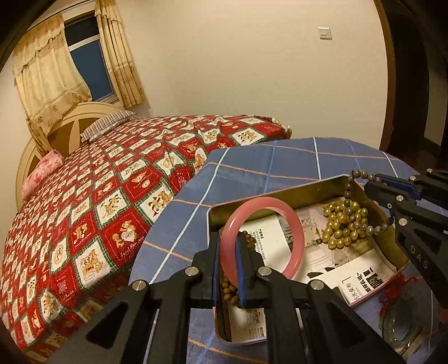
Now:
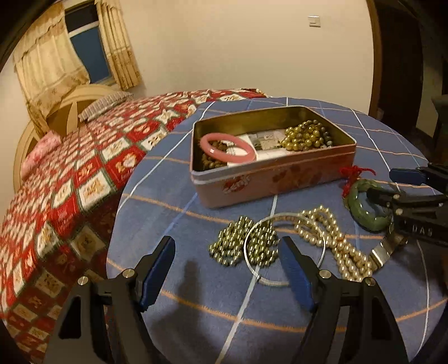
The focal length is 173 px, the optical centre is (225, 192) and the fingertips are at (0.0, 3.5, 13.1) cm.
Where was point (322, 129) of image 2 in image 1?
[371, 217]
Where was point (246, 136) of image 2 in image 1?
[278, 223]
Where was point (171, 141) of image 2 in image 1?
[177, 220]
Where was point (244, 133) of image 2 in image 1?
[274, 215]
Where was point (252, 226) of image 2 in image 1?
out of view
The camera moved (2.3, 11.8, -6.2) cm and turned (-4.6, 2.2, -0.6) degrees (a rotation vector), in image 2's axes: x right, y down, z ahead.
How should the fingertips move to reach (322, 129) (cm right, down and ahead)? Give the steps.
Same point in image 1: (371, 217)
Lens distortion: too large to triangulate
Estimated depth ≈ 22.2 cm
Right of the camera ≈ 14.8 cm
Down from the camera ≈ -9.8 cm
Offset = (right, down, depth) − fingertips = (14.8, -9.8, 22.2) − (0.0, 3.5, 13.1) = (14.8, -13.3, 9.1) cm
Would the fingertips close on that exact spot? no
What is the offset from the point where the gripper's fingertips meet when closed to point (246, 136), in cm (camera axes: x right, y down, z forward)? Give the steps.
Same point in image 1: (278, 223)
Lens distortion: small
Without the rotation = (278, 223) rotated by (4.6, -2.2, 0.6) degrees = (270, 209)
Disparity in y = 209 − 136 = 73 px
Pixels from centre = 209 − 192 = 17 px
Depth = (focal length × move down − pixels from centre × move ahead) ÷ disparity = (173 × 11.8 − 17 × (-6.2)) ÷ 73 = (2041.4 − (-105.4)) ÷ 73 = 2146.8 ÷ 73 = 29.4 cm
Right of the camera ≈ 3.7 cm
Down from the camera ≈ -9.9 cm
Offset = (right, down, depth) − fingertips = (3.7, -9.9, 29.4) − (0.0, 3.5, 13.1) = (3.7, -13.4, 16.3) cm
Would the fingertips close on that exact spot? no
